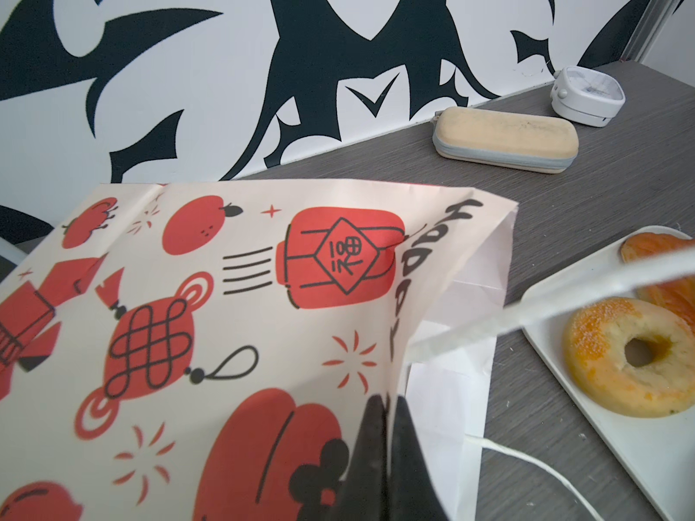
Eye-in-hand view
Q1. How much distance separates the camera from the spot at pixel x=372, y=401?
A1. 9.0 centimetres

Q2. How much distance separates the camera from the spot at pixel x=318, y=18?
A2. 34.1 centimetres

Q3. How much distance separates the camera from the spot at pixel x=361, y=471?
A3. 6.7 centimetres

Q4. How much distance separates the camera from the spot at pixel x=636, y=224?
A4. 29.0 centimetres

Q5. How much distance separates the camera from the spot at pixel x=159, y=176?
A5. 40.7 centimetres

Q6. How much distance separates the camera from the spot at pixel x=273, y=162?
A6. 44.3 centimetres

